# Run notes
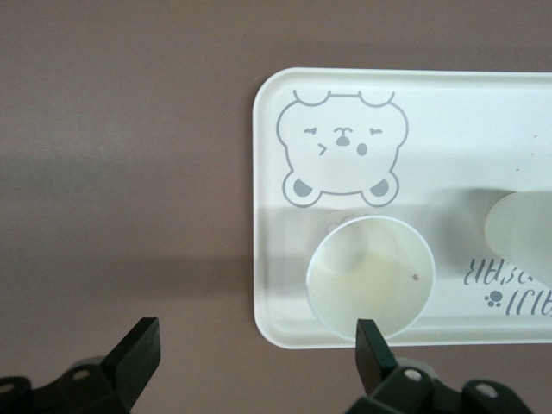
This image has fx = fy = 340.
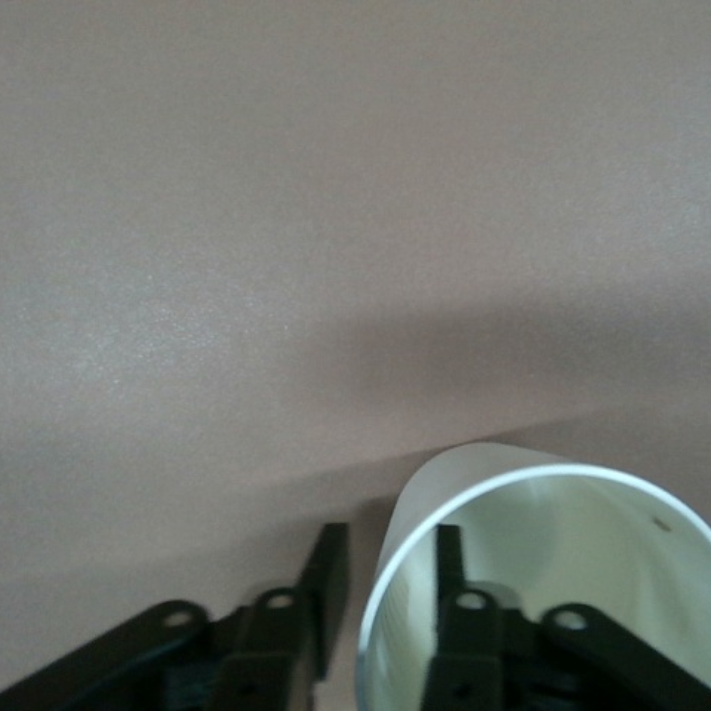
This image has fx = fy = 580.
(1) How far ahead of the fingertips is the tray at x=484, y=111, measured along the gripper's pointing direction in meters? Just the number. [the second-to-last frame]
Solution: 0.109
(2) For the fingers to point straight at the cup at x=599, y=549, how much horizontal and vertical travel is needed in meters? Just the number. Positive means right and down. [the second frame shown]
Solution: (+0.064, -0.003)
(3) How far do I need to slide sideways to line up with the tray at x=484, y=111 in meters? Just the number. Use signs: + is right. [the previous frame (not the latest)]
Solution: +0.172
